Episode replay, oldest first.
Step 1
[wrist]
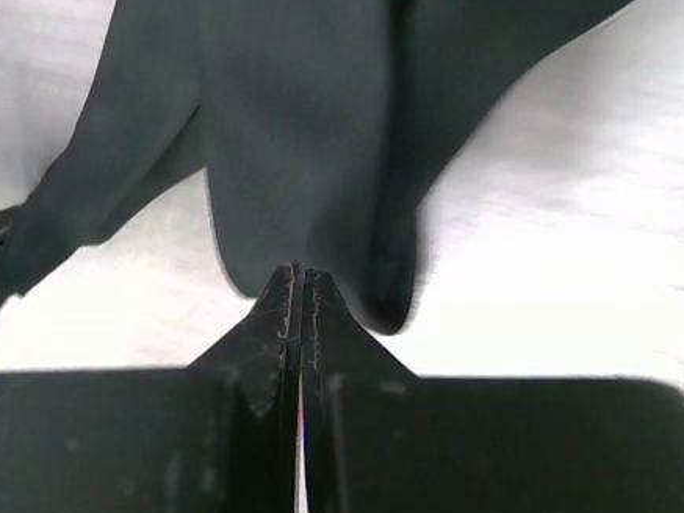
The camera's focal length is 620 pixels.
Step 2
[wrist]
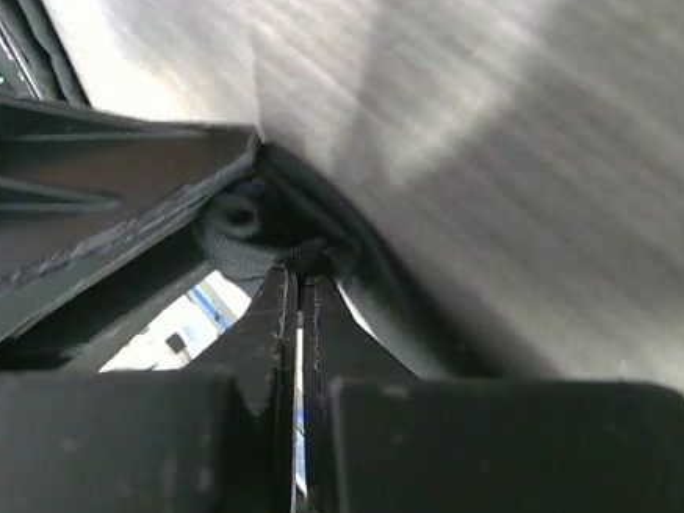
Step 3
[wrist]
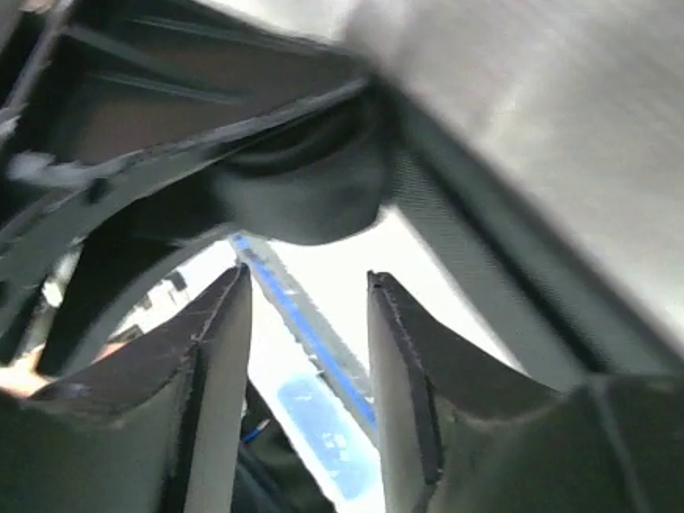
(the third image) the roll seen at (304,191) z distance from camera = 7 inches
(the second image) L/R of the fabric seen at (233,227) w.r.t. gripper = left
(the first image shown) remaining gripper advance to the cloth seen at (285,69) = 2 inches
